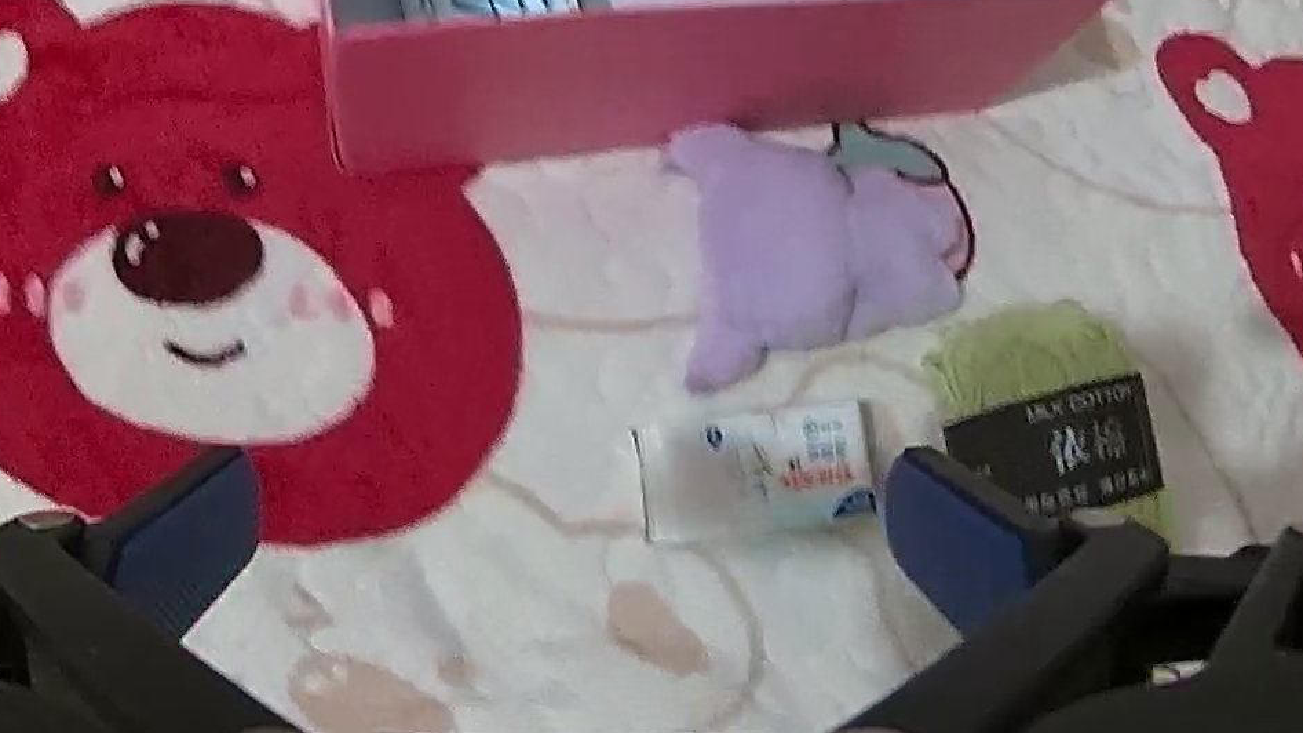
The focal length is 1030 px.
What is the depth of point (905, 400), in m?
0.373
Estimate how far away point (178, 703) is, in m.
0.065
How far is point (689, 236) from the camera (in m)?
0.387
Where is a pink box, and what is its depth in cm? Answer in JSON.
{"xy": [692, 66], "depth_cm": 33.6}
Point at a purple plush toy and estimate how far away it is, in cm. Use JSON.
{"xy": [809, 266], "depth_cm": 35.4}
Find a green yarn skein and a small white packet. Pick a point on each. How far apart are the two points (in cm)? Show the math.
Green yarn skein: at (1057, 418), depth ≈ 30.7 cm
Small white packet: at (761, 480), depth ≈ 33.5 cm
Gap in the image plane ≈ 9.9 cm
Depth gap = 33.5 - 30.7 = 2.8 cm
Distance = sqrt(gap in the image plane^2 + depth gap^2) = sqrt(9.9^2 + 2.8^2) = 10.3 cm
